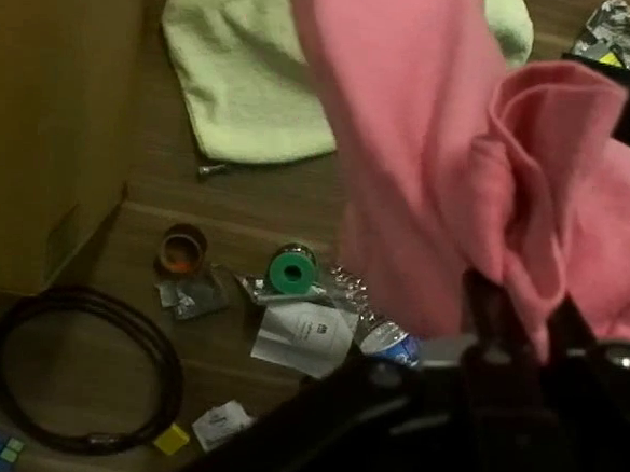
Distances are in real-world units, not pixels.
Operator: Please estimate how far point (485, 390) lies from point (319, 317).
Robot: 29.2 inches
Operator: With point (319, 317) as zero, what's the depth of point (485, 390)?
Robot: -29.1 inches
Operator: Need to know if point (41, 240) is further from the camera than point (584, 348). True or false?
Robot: True
